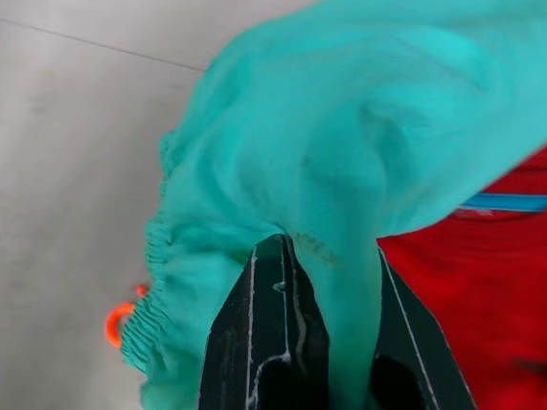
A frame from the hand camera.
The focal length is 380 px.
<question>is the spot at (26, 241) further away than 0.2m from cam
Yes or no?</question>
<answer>yes</answer>
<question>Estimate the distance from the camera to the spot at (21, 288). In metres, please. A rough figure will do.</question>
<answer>0.23m</answer>
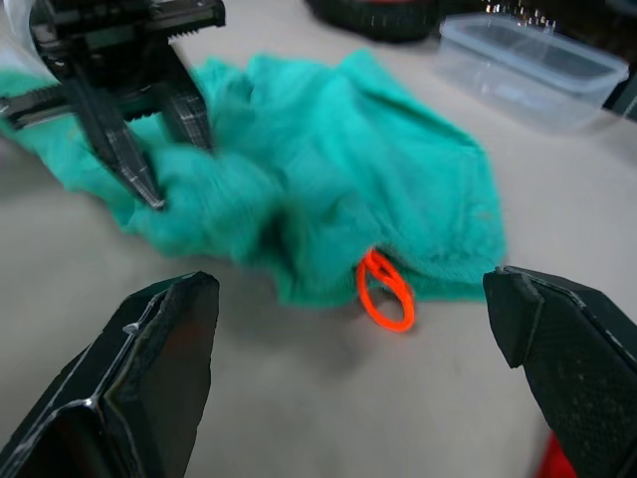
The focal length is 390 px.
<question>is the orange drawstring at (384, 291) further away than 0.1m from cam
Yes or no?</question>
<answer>yes</answer>
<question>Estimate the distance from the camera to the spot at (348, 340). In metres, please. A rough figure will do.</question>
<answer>0.21m</answer>
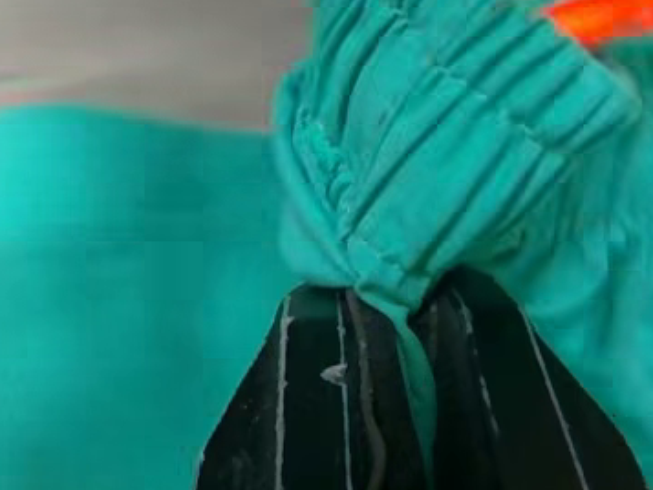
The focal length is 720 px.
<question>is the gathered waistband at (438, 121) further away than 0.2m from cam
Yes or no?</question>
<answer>no</answer>
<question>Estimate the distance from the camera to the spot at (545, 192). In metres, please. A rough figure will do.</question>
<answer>0.08m</answer>
